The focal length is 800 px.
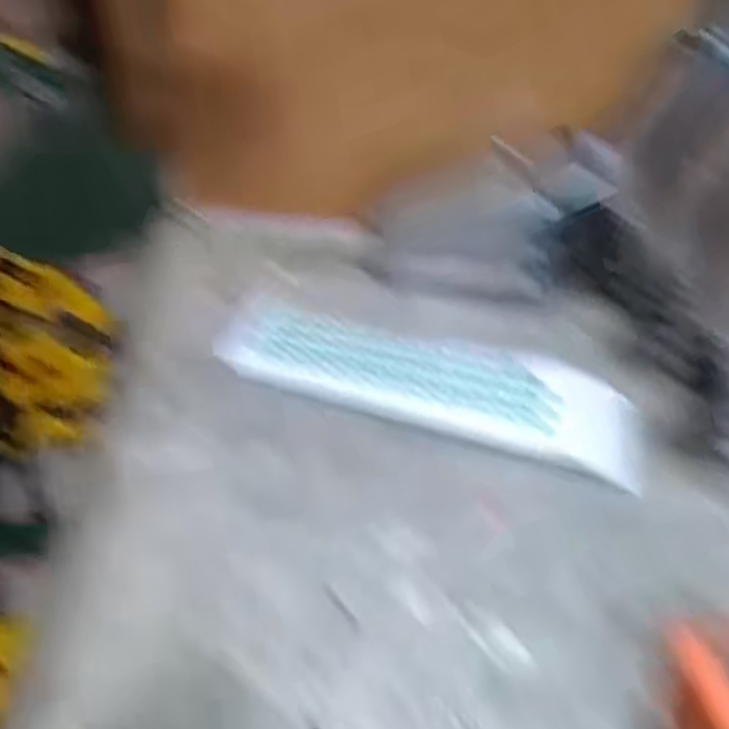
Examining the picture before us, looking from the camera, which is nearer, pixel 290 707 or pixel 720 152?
pixel 290 707

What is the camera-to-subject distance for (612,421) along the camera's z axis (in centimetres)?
44.6

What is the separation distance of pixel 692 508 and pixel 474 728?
17.2cm

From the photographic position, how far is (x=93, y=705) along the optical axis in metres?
0.288

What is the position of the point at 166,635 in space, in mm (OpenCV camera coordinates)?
(-78, 106, 313)

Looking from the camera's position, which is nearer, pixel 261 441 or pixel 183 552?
pixel 183 552

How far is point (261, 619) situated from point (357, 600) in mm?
43

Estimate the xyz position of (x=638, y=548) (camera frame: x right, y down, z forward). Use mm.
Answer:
(131, 88, 385)

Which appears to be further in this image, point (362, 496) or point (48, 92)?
point (48, 92)

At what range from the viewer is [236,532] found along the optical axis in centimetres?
35.9

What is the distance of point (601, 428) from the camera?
0.438 metres

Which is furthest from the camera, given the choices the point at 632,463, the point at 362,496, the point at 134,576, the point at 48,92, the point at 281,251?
the point at 48,92

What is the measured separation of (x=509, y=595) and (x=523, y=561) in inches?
0.78

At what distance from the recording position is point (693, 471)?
423 millimetres

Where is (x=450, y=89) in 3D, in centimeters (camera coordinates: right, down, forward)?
(6.3, -20.2, 59.5)

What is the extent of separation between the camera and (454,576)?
0.359 m

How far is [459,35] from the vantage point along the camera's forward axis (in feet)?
1.747

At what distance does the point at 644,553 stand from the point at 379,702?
0.152m

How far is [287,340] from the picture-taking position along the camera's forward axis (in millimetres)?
452

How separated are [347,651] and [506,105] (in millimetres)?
434

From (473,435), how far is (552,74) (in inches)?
11.85

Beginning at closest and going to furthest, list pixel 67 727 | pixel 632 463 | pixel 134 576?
pixel 67 727 < pixel 134 576 < pixel 632 463

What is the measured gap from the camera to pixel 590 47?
1.836 ft
